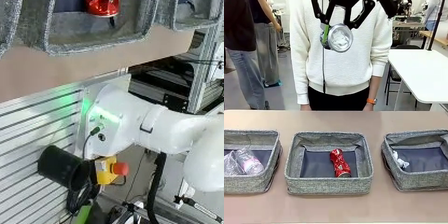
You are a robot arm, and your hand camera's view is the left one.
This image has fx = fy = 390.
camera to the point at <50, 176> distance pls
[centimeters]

The camera sees the point at <50, 176> at a depth of 92.5 cm.

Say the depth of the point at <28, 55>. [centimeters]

Relative to the camera, the point at <28, 55> sits at a depth of 53.9 cm.

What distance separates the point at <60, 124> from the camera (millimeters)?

Looking through the camera, the point at <60, 124> is about 947 mm away.

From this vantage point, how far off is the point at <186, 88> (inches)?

The point at <186, 88> has a depth from the camera of 87.5 in.

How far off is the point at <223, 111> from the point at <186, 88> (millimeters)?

The actual distance between the point at <186, 88> and the point at <223, 111> is close to 375 mm.

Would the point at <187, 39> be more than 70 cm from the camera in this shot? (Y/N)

Y

